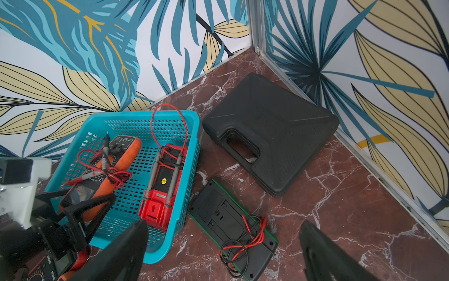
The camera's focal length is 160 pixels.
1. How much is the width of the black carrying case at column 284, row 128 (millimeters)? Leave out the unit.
226
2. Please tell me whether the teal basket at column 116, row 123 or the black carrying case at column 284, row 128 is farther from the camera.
teal basket
